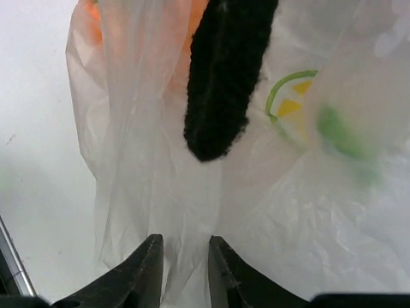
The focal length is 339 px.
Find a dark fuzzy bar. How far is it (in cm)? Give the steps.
Position in the image: (226, 68)
Endpoints: (190, 64), (258, 80)
Apparent size = √((258 - 190)² + (80 - 64)²) = 70 px
Real size ≈ 3.7 cm
Depth = focal length · real size / apparent size = 339 · 3.7 / 70 = 17.9 cm
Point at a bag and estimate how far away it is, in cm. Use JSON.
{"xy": [170, 188], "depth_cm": 19.4}
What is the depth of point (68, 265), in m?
0.211
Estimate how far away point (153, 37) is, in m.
0.198
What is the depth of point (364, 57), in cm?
17.0
